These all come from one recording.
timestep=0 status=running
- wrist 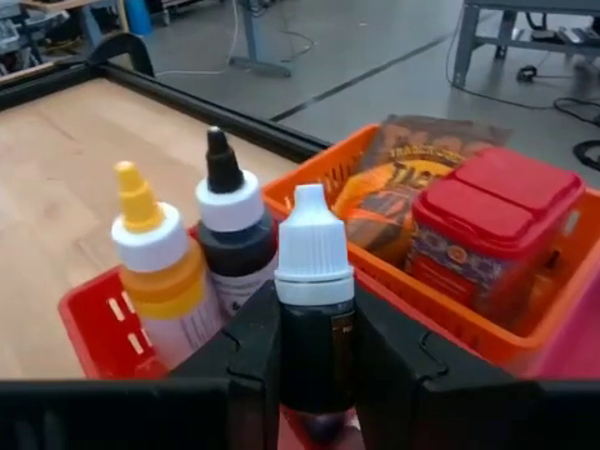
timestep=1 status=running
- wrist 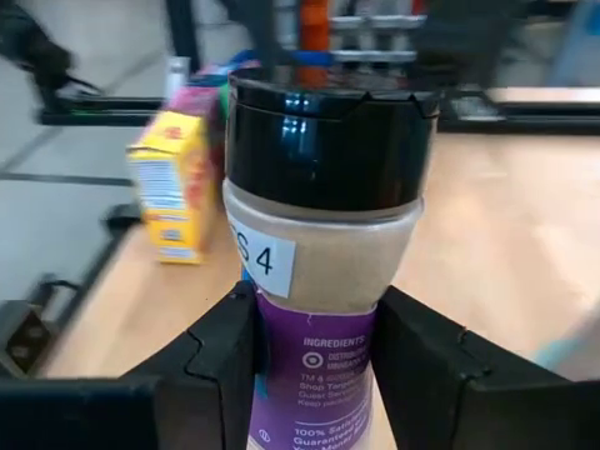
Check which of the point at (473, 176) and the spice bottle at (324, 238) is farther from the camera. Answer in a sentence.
I think the point at (473, 176).

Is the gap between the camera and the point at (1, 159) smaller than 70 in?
no

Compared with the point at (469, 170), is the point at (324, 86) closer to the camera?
yes

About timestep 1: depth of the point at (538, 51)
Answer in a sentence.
It's 134 in away.

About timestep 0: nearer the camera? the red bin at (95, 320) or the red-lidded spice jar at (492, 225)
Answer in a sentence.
Pretty sure it's the red-lidded spice jar.

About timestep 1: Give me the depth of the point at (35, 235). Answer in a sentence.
The depth is 63 in.

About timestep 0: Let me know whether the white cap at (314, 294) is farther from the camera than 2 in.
yes

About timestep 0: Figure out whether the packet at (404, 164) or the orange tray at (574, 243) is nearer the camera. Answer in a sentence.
That's the orange tray.

